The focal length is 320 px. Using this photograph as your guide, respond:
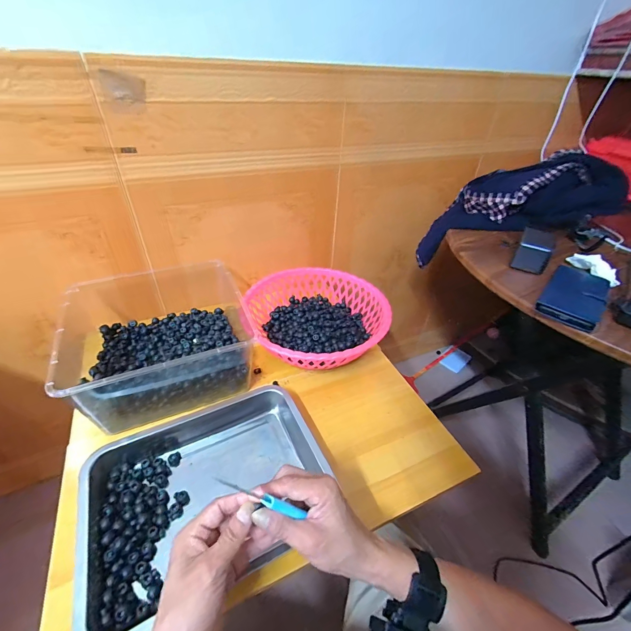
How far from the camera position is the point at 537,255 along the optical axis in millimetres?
534

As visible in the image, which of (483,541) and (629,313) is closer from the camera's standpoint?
(629,313)

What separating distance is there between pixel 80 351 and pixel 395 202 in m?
0.852

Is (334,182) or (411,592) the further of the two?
(334,182)

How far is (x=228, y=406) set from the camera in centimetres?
56.6

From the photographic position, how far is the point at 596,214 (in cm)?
75.5

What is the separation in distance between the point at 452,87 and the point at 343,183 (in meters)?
0.430

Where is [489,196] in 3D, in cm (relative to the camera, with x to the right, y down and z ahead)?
(37.3, -25.5, 69.0)

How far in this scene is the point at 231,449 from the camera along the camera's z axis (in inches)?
20.78

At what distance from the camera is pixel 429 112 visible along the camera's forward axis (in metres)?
0.952

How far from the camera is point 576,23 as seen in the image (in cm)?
77.4

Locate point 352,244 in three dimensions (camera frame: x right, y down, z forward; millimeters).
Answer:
(110, -209, 946)

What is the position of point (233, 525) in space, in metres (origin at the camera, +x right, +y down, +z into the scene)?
(-0.079, 0.204, 0.314)

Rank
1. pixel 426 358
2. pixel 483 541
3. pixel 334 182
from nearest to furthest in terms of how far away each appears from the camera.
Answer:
pixel 334 182 → pixel 483 541 → pixel 426 358

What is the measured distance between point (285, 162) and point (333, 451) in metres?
0.577

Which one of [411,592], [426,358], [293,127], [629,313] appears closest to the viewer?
[411,592]

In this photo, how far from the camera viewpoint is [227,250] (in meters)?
0.752

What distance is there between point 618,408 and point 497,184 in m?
0.981

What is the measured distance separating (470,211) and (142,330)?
30.92 inches

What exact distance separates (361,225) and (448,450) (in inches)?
24.64

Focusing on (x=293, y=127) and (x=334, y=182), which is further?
(x=334, y=182)

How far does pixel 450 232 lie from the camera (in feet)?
2.253

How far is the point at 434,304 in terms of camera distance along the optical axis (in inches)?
57.32
